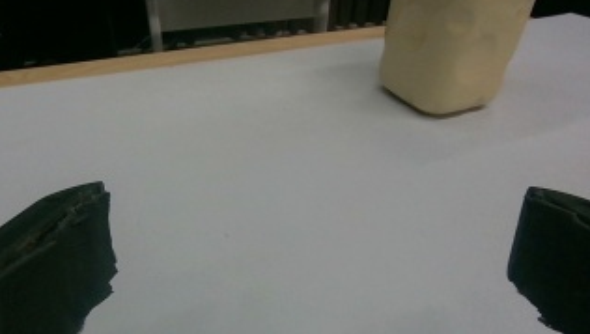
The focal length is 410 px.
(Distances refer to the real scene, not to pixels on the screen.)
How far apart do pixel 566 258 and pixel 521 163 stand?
240 mm

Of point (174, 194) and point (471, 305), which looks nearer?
point (471, 305)

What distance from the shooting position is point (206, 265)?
0.655ft

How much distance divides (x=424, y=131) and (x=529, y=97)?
13.2cm

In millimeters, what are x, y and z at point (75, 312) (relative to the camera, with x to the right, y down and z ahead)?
(-40, 27, 71)

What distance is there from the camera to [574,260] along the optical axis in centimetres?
7.7

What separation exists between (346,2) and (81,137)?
186.1 cm

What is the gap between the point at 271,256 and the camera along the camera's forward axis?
0.679 ft

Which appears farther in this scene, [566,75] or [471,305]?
[566,75]

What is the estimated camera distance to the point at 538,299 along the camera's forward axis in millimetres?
86

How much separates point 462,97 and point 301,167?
15.2 centimetres

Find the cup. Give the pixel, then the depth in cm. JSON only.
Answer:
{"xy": [460, 38], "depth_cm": 29.9}

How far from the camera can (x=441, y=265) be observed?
8.28 inches

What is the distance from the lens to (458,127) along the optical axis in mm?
330

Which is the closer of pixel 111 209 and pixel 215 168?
pixel 111 209

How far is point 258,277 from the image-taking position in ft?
0.643

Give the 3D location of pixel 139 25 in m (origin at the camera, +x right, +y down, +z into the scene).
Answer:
(-0.622, -0.564, 1.601)

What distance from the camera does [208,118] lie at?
0.320 m
